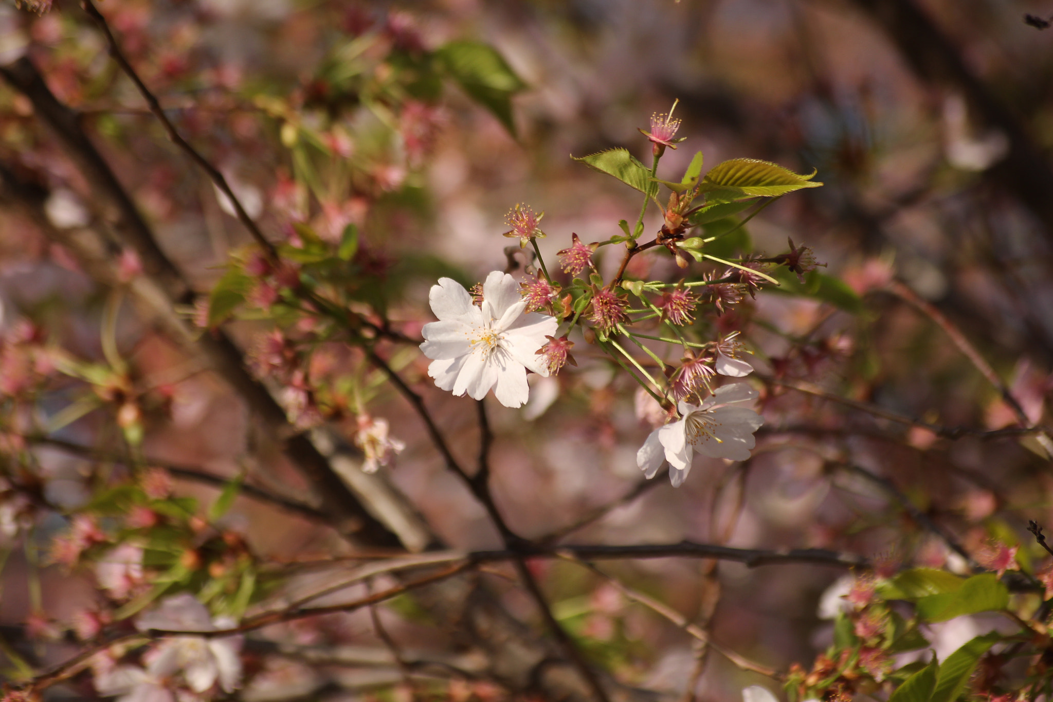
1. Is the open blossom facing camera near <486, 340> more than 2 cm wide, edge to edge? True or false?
true
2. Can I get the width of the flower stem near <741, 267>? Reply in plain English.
Maybe 0.1 cm.
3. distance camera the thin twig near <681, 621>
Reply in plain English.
Somewhere near 31.7 cm.
